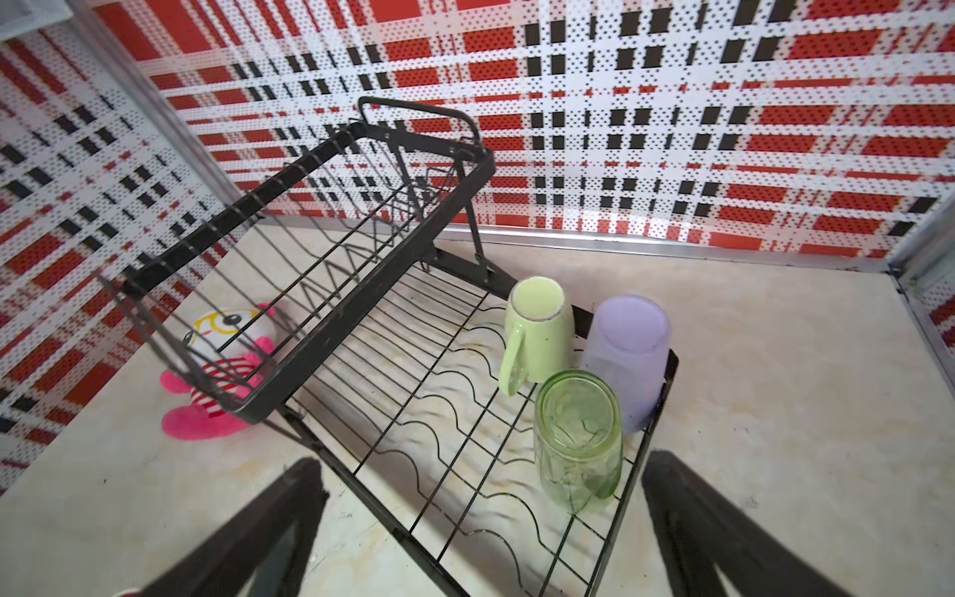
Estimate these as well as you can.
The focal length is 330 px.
### How far is the lilac tumbler from the closed-fingertip point along each camera axis (x right, y up, z backward)? Report x, y, z in m, measured from the fingertips.
[0.119, 0.003, -0.178]

### Please provide the x, y, z coordinates, in m, of the pale green mug in a frame centered at the closed fingertips of the gripper and aligned with the camera (x right, y up, z backward).
[0.058, 0.015, -0.245]

